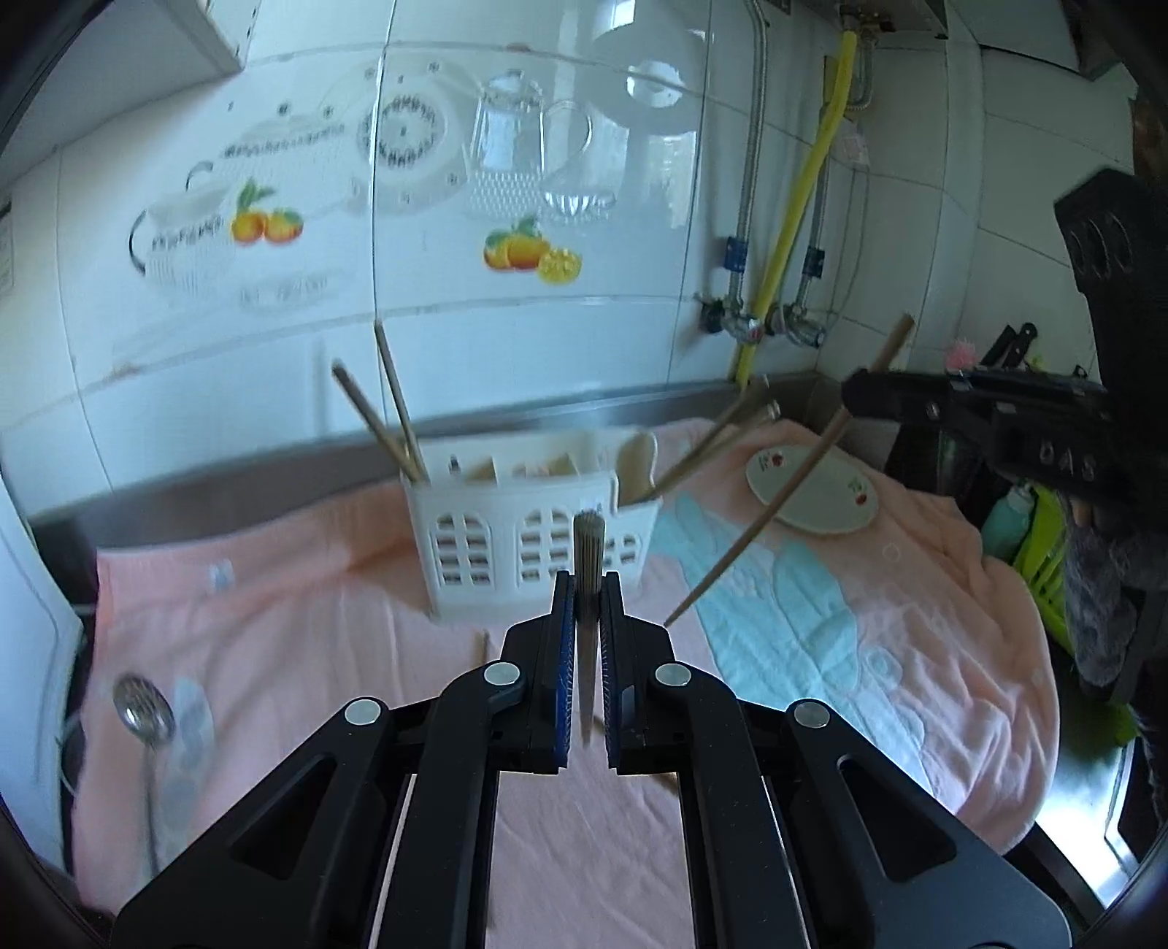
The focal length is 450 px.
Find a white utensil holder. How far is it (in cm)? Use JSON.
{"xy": [493, 515], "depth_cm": 30.3}
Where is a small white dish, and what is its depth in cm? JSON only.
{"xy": [837, 498], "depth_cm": 53.9}
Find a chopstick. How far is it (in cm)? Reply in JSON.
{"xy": [342, 377], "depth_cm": 21.0}
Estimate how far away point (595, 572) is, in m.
0.116
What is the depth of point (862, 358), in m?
0.596
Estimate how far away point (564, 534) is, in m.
0.328
